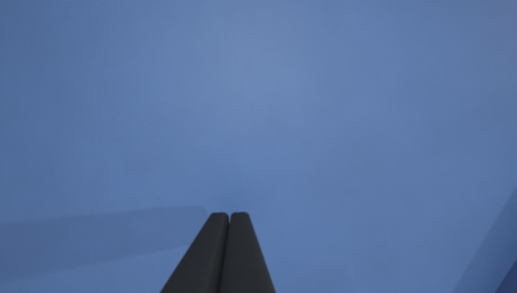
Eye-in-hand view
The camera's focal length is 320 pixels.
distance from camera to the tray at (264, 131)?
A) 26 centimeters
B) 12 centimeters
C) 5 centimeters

B

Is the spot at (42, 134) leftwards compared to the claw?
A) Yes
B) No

A

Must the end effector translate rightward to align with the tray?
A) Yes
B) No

A

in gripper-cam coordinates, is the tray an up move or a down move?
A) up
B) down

A

